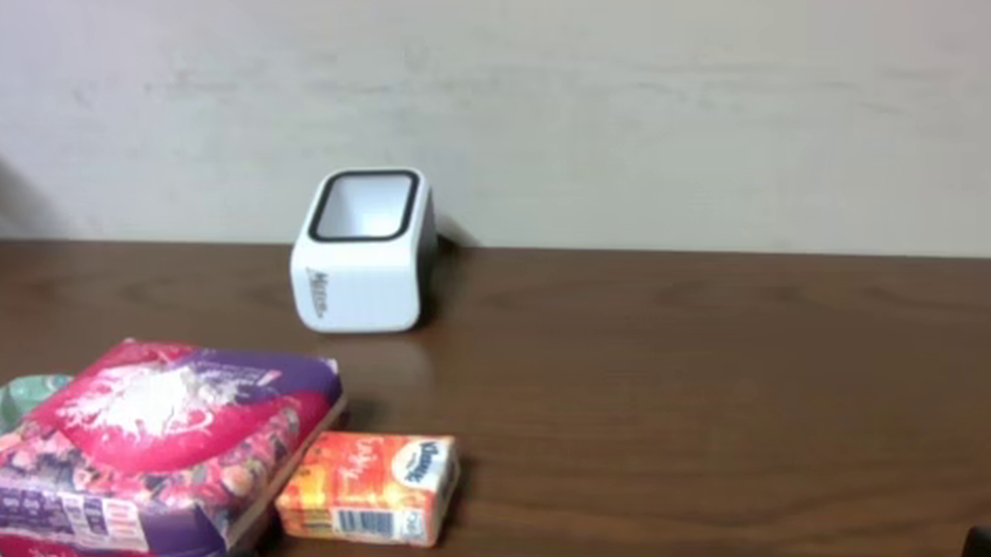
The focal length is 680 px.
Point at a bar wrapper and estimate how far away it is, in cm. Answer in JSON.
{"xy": [369, 484], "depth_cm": 30.6}
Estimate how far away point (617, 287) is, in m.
0.540
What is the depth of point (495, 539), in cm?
31.9
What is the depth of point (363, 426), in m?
0.394
